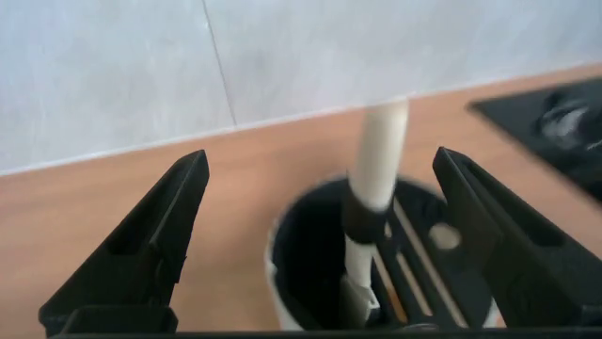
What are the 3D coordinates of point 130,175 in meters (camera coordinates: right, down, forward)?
(-0.295, 0.004, 0.535)

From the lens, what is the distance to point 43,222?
0.462 m

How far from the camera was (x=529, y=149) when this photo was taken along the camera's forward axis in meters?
0.529

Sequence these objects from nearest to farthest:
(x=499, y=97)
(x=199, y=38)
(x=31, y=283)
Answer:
(x=31, y=283)
(x=199, y=38)
(x=499, y=97)

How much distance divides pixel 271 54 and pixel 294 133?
152 millimetres

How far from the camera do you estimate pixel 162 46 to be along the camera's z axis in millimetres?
507

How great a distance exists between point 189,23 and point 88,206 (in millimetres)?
333

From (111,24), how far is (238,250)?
393 mm

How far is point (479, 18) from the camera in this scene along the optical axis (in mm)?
615

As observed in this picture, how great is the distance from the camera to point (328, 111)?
66.0cm

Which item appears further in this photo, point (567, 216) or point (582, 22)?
point (582, 22)

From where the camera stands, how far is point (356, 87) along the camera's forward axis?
25.49 inches

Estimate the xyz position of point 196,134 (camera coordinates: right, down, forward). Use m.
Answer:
(-0.210, -0.080, 0.624)

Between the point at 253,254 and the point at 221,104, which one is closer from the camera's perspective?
the point at 253,254

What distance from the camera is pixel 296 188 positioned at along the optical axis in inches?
19.55

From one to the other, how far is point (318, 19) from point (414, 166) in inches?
12.03

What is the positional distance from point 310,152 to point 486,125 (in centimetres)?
34.6

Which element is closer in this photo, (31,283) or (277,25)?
(31,283)

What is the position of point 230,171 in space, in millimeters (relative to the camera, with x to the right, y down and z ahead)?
(-119, -3, 533)

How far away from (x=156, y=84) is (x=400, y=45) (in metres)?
0.469

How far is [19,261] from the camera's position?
1.354 feet

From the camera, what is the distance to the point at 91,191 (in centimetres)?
50.9

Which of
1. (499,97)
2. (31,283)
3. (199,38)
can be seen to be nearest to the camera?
(31,283)
